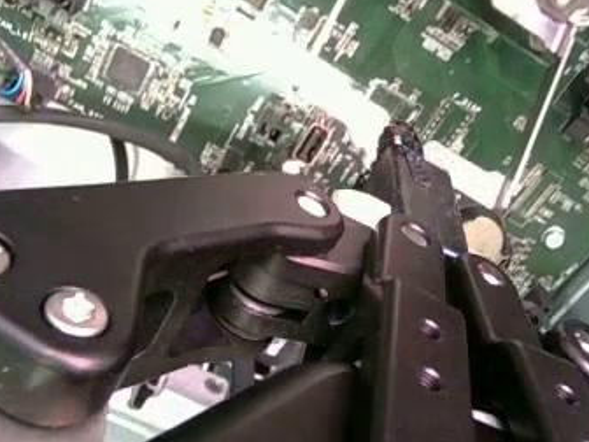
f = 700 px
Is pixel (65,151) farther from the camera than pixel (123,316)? yes
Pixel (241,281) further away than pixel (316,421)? yes
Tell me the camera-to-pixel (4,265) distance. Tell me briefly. About 7.7 cm.
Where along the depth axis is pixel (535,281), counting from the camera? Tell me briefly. Maybe 24.2 cm.
